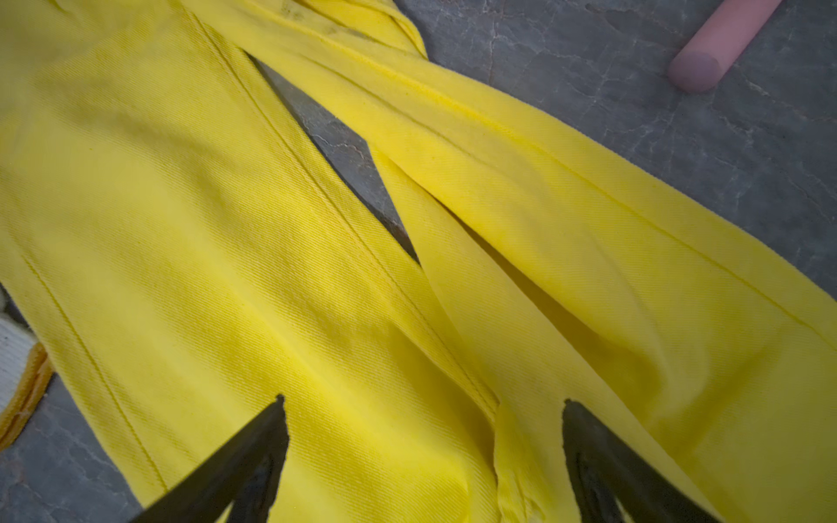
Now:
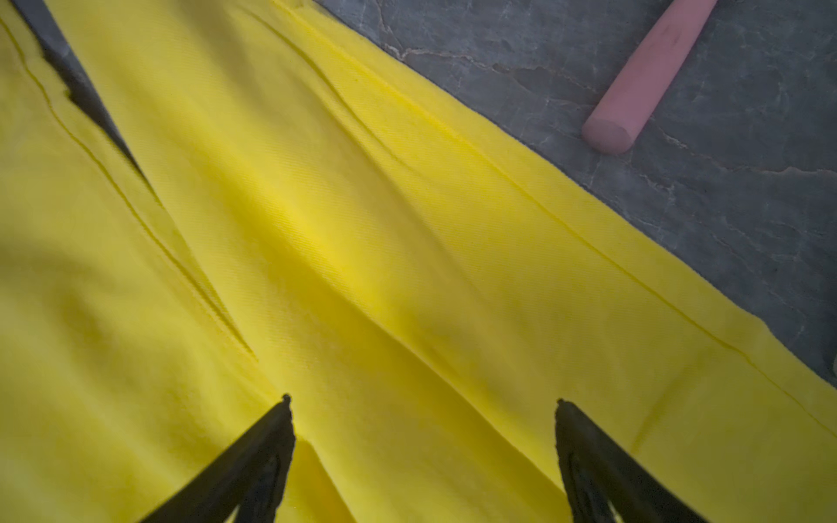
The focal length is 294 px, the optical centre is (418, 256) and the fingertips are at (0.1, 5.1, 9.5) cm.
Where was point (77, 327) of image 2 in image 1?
[207, 192]
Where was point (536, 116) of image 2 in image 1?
[623, 54]
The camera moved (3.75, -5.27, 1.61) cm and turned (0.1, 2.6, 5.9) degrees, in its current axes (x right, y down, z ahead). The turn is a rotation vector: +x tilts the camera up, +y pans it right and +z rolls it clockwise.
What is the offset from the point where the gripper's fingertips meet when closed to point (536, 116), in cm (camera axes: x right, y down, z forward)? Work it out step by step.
In image 1: (623, 54)
Lens distortion: small
Corrected for the turn = (623, 54) rotated by (-0.1, -2.6, -5.9) degrees = (583, 42)
Parallax in y = 42 - 116 = -74 px
Pixels from centre = 42 - 256 = -214 px
Depth = (focal length * move down - pixels from centre * move ahead) / parallax = (294 * (-5.27) - (-214) * 1.61) / (-74) = (-1549.38 - (-344.54)) / (-74) = -1204.84 / (-74) = 16.3 cm
Right of the camera: about 6.5 cm
Down from the camera: about -7.2 cm
Offset = (right, down, depth) - fingertips = (6.5, -7.2, 16.3) - (0.1, 5.1, 9.5) = (6.4, -12.3, 6.8) cm
Between the fingers? no
